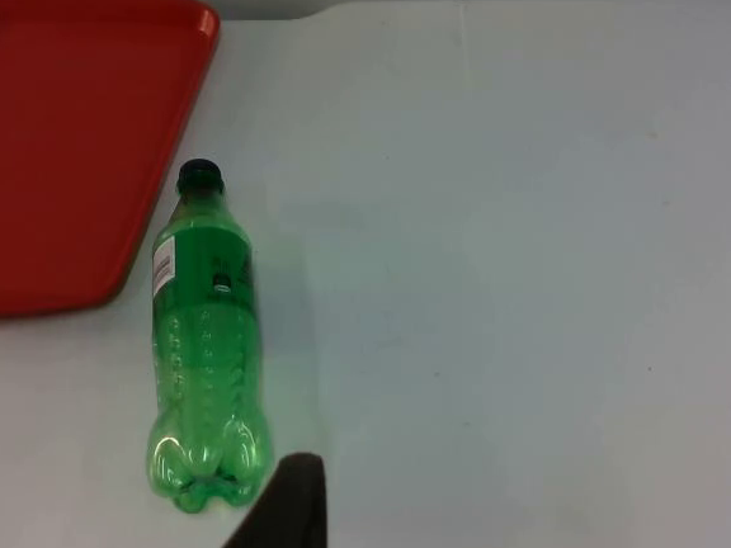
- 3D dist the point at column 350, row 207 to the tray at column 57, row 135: 24 centimeters
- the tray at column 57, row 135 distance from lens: 60 centimeters
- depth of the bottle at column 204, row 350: 40 centimeters
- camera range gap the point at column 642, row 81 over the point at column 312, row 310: 15 centimeters
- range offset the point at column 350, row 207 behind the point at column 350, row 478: 14 centimeters
